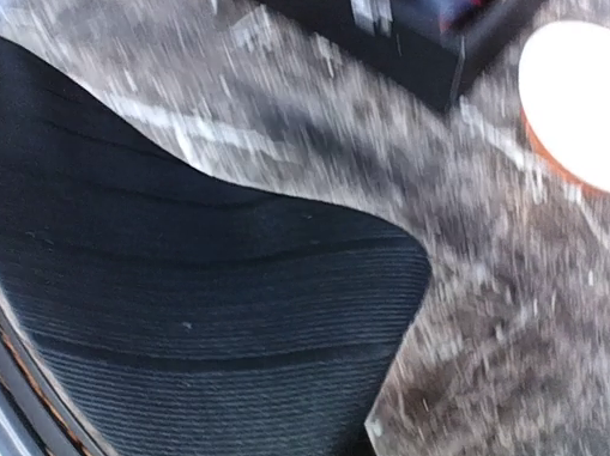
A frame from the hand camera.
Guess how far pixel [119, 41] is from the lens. 33.9 centimeters
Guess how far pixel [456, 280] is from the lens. 22.9 centimeters
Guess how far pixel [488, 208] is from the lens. 23.9 centimeters
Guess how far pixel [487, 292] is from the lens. 22.4 centimeters
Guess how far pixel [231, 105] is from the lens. 29.1 centimeters
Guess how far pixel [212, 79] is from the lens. 30.3 centimeters
